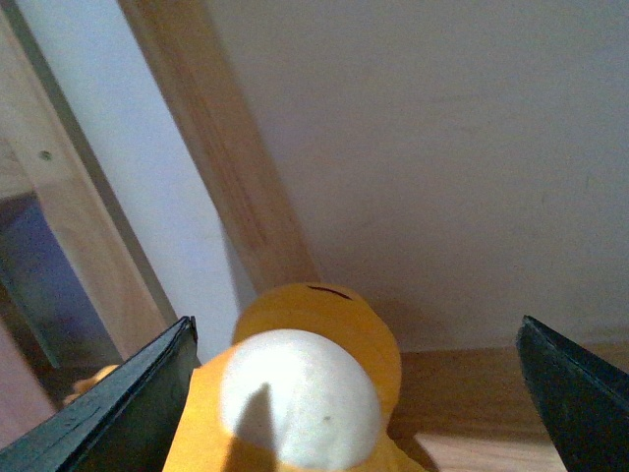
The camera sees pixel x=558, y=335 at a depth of 8.9 cm.
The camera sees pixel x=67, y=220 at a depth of 50.9 cm.
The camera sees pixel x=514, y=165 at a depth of 26.4 cm.
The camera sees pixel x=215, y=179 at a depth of 31.8 cm.
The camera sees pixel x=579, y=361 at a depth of 8.0 cm.
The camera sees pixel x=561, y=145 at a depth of 24.7 cm.
